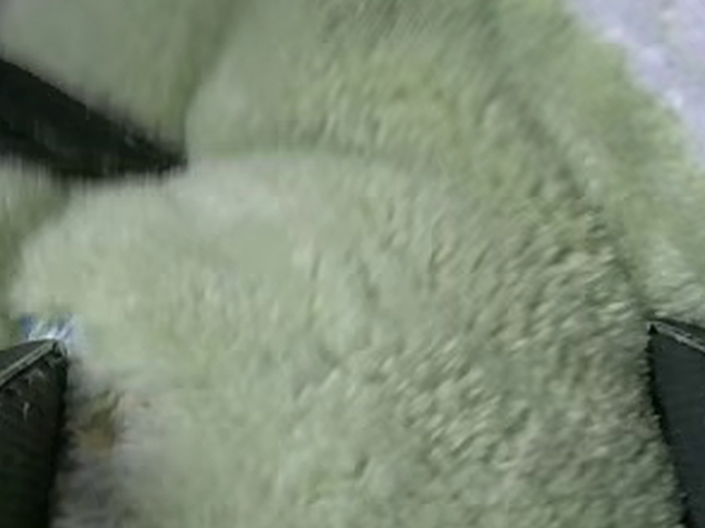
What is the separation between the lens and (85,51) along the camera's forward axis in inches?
4.75

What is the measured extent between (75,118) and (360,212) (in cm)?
3.8

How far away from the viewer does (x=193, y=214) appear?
100mm

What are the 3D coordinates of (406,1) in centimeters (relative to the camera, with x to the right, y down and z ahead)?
(0.6, -3.0, 11.0)

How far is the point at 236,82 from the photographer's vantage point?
0.388 feet

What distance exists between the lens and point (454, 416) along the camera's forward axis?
8.4 centimetres

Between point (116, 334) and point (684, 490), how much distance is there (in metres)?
0.06

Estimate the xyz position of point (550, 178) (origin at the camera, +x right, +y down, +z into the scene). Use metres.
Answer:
(0.021, -0.009, 0.103)

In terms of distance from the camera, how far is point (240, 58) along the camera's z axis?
11.9 cm

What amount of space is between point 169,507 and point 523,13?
6.4 centimetres

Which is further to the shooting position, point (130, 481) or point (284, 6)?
point (284, 6)

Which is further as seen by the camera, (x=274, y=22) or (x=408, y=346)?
(x=274, y=22)

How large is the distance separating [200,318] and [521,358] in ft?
0.10

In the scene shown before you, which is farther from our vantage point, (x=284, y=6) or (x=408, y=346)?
(x=284, y=6)

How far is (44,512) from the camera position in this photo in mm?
82

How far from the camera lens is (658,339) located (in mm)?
94

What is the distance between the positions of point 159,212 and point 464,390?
39 mm

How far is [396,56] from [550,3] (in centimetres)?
1.8

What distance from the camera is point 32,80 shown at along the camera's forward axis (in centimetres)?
11.2

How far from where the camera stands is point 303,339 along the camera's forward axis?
0.09 metres

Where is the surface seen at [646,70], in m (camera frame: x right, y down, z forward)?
(0.029, -0.019, 0.099)
